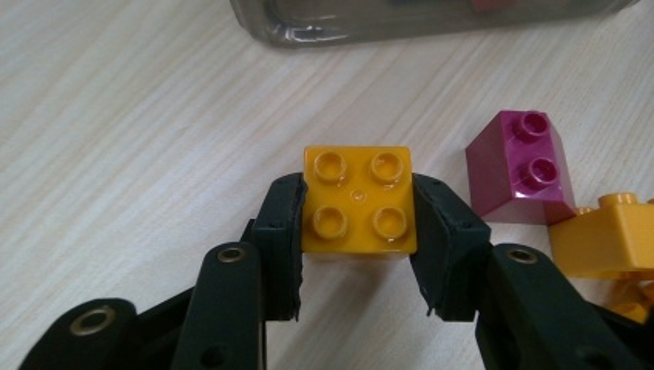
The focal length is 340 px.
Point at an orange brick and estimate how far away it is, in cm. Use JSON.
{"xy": [358, 202], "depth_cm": 9.2}
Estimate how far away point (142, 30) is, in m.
0.159
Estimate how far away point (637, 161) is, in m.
0.138
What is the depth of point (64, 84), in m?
0.148
